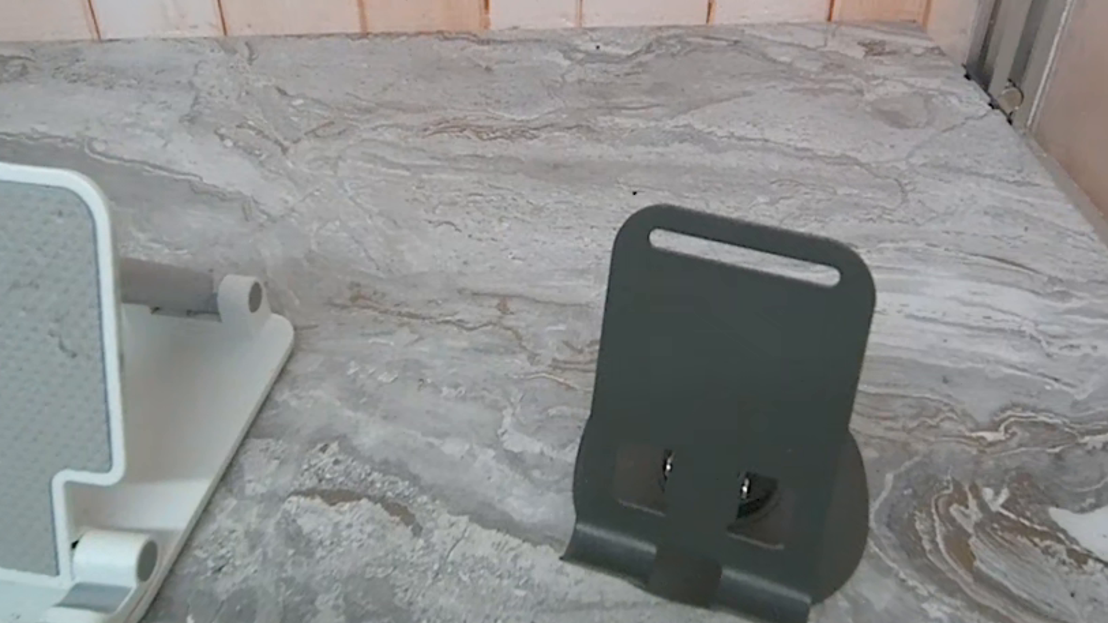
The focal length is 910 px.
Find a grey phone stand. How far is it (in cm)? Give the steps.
Location: (717, 454)
Endpoints: (593, 395), (853, 440)
Size in the image = √((853 - 593)² + (440 - 395)²) = 264 px
Real size ≈ 6.0 cm
Distance = focal length · real size / size in the image = 910 · 6.0 / 264 = 20.7 cm
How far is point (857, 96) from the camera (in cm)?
44.1
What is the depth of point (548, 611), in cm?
23.1
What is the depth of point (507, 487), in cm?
26.0
